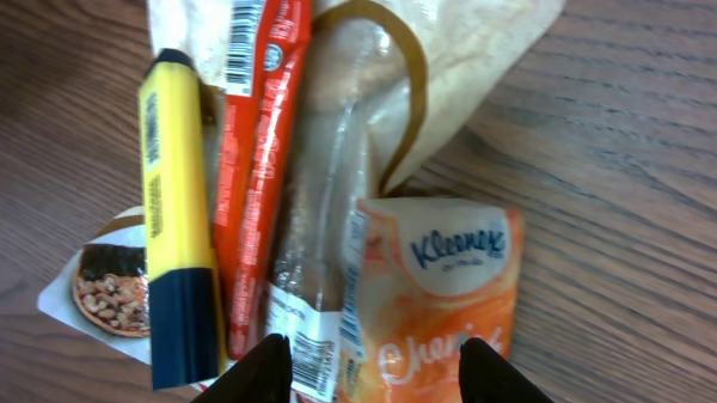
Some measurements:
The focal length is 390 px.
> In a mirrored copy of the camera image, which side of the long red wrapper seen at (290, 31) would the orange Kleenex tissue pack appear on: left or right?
left
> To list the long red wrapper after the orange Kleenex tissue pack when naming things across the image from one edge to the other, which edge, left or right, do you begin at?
right
